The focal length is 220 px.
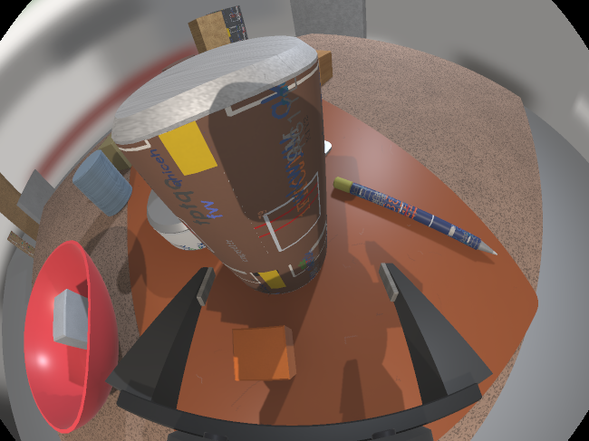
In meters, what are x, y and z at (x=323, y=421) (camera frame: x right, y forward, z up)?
(0.017, 0.083, -0.112)

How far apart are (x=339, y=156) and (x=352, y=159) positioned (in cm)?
1.3

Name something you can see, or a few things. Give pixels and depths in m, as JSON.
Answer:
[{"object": "can", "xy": [238, 156], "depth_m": 0.043}, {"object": "block", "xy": [72, 319], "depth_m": 0.091}, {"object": "pen", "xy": [412, 213], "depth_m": 0.141}, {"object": "cylinder", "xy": [102, 183], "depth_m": 0.170}, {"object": "bowl", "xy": [99, 341], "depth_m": 0.075}, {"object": "cube", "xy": [264, 353], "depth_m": 0.088}]

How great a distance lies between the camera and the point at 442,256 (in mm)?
127

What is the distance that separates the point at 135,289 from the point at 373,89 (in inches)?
15.48

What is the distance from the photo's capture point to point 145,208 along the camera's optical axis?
19.5cm

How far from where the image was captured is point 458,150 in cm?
18.6

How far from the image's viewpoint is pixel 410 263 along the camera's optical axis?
0.129 m

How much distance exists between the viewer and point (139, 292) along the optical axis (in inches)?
5.57

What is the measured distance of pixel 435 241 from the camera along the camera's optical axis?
134mm

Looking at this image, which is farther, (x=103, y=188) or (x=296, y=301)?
(x=103, y=188)

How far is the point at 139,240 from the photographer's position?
0.172 m

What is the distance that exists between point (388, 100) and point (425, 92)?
0.309ft

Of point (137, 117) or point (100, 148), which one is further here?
point (100, 148)

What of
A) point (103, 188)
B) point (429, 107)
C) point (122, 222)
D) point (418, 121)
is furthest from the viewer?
point (429, 107)

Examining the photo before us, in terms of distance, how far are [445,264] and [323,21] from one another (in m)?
2.333

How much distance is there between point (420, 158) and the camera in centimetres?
18.3

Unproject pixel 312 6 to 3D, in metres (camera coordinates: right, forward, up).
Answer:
(0.176, 1.341, 2.046)
